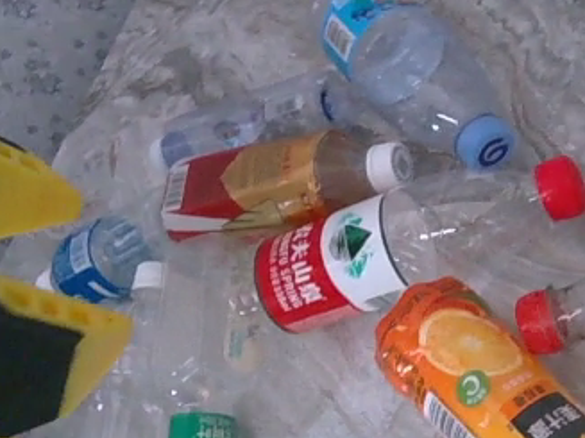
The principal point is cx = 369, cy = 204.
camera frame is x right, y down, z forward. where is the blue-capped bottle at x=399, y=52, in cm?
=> (1.9, -9.3, 43.0)
